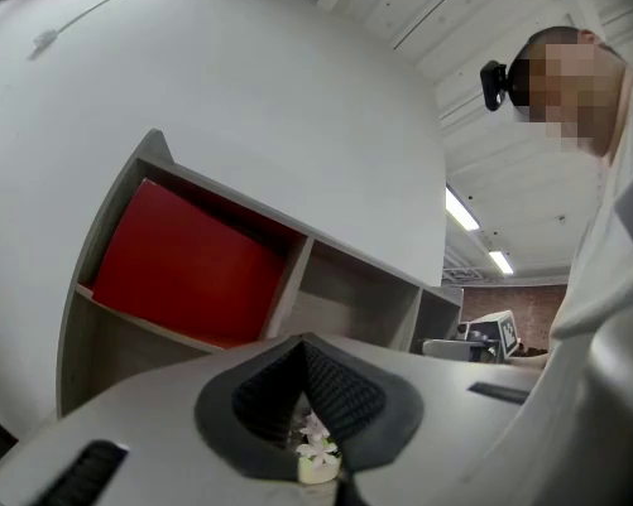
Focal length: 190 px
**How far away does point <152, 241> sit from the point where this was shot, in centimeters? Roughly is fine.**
Point <152, 241> sits about 19 cm away.

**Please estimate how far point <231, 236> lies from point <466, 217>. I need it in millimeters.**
Roughly 2357 mm.

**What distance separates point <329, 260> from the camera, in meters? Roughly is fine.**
Point <329, 260> sits about 0.44 m away.

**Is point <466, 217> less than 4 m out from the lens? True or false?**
True.

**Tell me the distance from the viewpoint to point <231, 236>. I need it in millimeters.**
The camera is 272 mm from point <231, 236>.

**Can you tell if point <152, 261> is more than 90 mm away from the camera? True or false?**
True.

